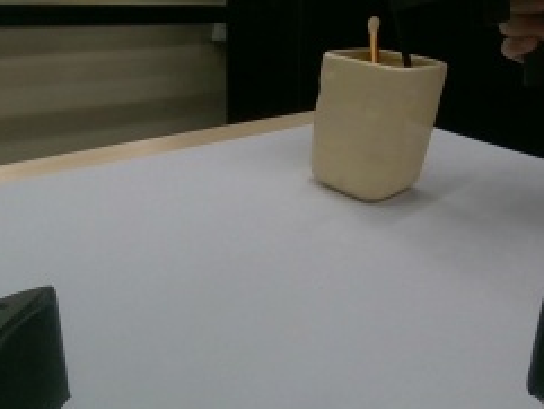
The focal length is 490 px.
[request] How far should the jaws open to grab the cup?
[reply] 96 mm
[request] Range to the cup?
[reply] 381 mm
